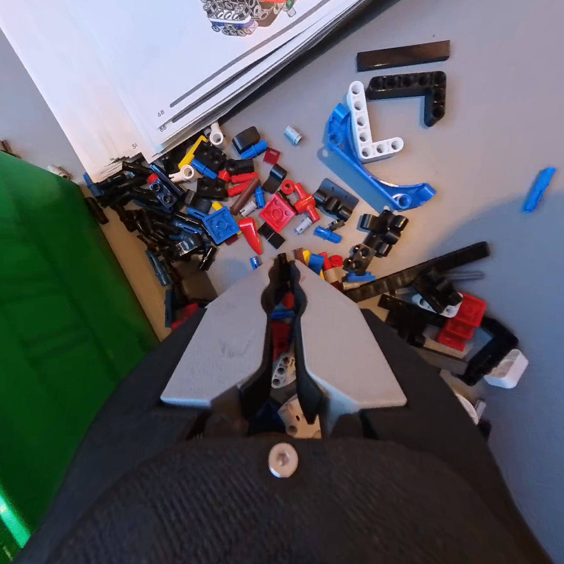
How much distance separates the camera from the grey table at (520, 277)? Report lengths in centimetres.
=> Roughly 14.7 cm
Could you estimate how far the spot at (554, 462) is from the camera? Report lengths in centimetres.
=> Roughly 16.1 cm
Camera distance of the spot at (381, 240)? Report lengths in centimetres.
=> Roughly 14.7 cm
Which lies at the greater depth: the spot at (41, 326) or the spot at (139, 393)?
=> The spot at (41, 326)
